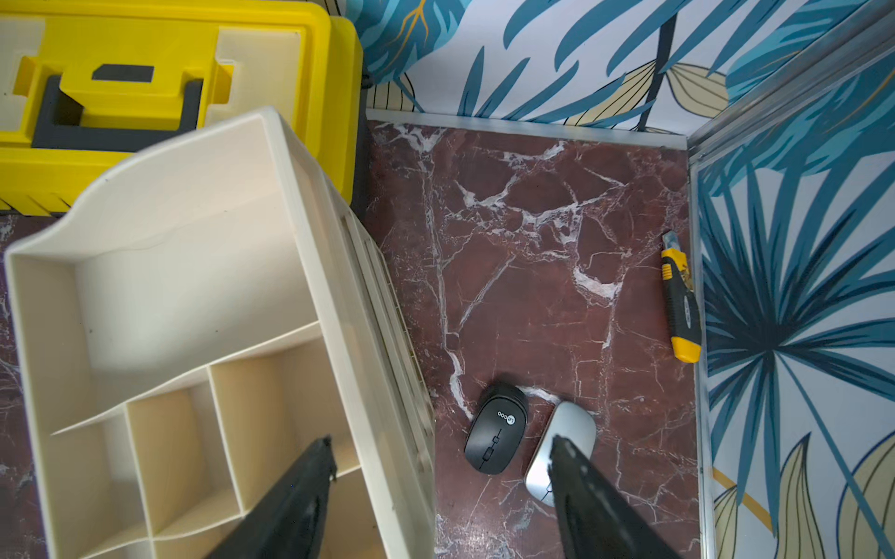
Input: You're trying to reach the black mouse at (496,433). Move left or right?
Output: right
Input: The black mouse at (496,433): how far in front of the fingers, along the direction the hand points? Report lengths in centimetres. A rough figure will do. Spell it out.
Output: nineteen centimetres
